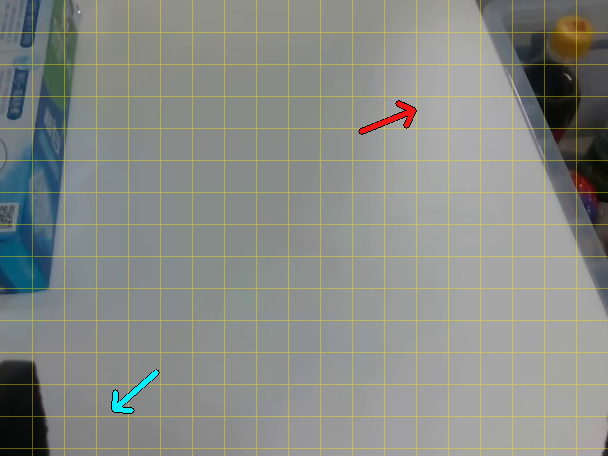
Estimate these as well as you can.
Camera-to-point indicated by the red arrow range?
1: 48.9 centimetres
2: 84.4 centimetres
1
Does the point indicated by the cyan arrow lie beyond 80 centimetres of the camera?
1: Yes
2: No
2
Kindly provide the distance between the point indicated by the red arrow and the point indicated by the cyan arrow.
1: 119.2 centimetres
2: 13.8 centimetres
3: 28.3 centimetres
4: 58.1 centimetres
3
